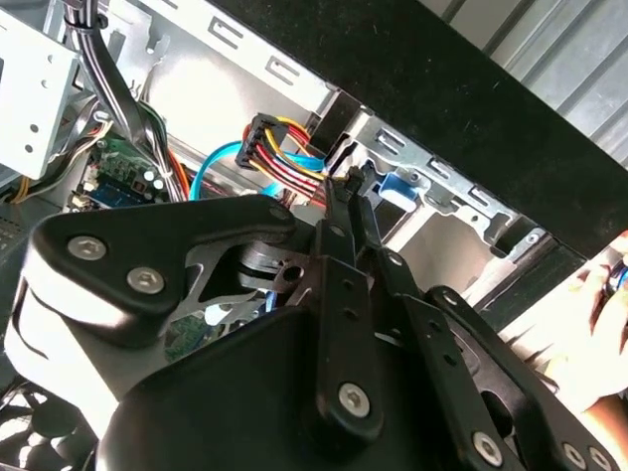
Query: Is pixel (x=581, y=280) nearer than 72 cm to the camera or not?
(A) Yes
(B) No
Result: A
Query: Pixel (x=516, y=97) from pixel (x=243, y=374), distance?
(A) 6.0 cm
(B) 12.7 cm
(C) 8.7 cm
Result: B
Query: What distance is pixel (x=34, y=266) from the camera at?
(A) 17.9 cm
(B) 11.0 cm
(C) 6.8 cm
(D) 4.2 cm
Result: C
